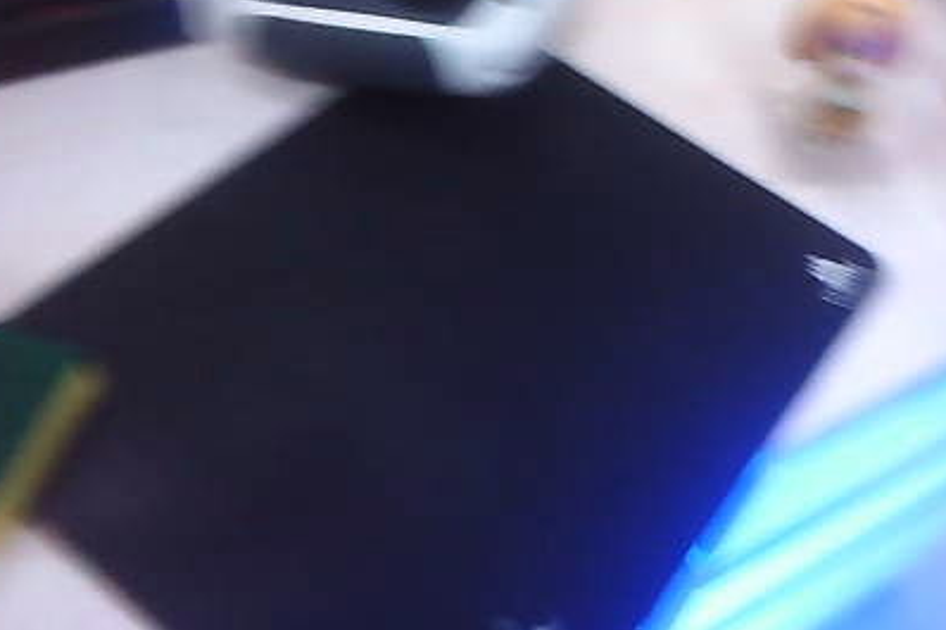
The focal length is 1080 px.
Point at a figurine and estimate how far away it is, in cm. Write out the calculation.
Pixel: (847, 27)
Endpoints: (789, 31), (873, 71)
Size in pixels = √((873 − 789)² + (71 − 31)²) = 93 px
Actual size ≈ 4.4 cm
Depth = focal length × actual size / size in pixels = 1080 × 4.4 / 93 = 51.1 cm
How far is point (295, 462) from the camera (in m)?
0.406
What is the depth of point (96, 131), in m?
0.489
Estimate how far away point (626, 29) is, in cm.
59.6
